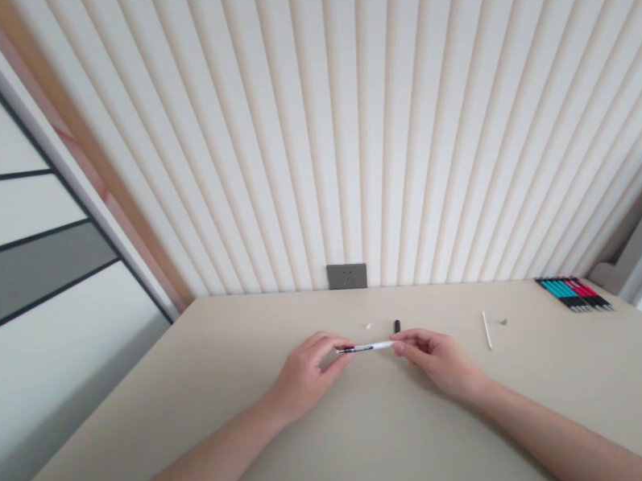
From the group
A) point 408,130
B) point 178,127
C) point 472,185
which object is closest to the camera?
point 178,127

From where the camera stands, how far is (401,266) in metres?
1.422

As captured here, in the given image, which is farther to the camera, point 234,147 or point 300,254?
point 300,254

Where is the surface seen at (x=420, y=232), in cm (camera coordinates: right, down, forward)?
(51.9, -5.8, 126.2)

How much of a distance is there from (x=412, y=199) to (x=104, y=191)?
1.048 meters

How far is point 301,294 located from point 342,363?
284mm

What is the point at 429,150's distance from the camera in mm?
1018

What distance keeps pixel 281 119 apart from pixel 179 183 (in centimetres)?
22.2

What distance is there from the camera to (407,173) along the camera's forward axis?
3.595 feet

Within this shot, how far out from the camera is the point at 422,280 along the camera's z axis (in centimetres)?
147.1

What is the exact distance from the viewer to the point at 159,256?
60.0cm

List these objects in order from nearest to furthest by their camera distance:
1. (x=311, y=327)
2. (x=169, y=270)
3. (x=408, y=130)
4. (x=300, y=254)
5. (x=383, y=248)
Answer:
1. (x=311, y=327)
2. (x=300, y=254)
3. (x=169, y=270)
4. (x=408, y=130)
5. (x=383, y=248)

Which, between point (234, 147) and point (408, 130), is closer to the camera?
point (234, 147)

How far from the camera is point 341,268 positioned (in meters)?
0.562

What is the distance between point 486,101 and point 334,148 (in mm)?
618

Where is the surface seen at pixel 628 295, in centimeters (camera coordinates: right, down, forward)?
(67.4, 16.3, 44.5)

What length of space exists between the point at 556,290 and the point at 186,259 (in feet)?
2.686

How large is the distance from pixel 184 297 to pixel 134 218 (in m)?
0.264

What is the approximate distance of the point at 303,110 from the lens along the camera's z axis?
383 mm

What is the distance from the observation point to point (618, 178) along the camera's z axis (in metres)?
0.389

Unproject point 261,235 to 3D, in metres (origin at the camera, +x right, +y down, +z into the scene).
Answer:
(-0.113, -0.012, 0.534)

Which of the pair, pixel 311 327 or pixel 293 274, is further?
pixel 293 274

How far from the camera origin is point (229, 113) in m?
0.397
